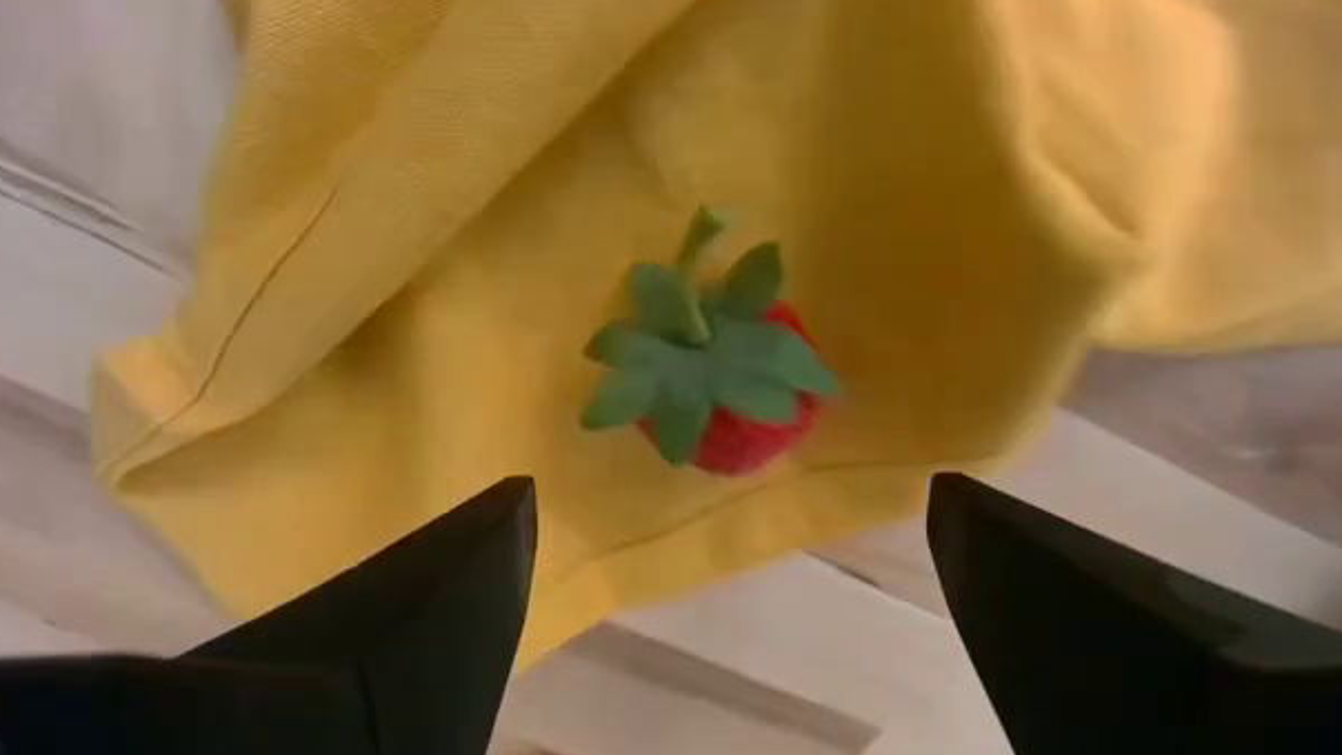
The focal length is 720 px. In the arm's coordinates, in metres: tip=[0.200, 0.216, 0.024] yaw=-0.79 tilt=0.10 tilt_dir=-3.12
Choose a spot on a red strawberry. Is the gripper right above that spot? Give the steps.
Red strawberry: at (714, 385)
Where the gripper would land: (740, 456)
Error right in the picture ~ -0.005 m
Error up in the picture ~ 0.015 m
Picture right, in the arm's axes = (cos(yaw), sin(yaw)) = (cos(-0.79), sin(-0.79)) = (0.704, -0.710)
Picture up, in the arm's axes = (-sin(yaw), cos(yaw)) = (0.710, 0.704)
Move = error right * picture right + error up * picture up = -0.005 * (0.704, -0.710) + 0.015 * (0.710, 0.704) = (0.007, 0.014) m
Goal = tip + move = (0.200, 0.216) + (0.007, 0.014) = (0.207, 0.230) m
Length of the move = sqrt(0.007**2 + 0.014**2) = 0.016 m
Lined up (within 0.02 m)? 0.016 < 0.02, so yes
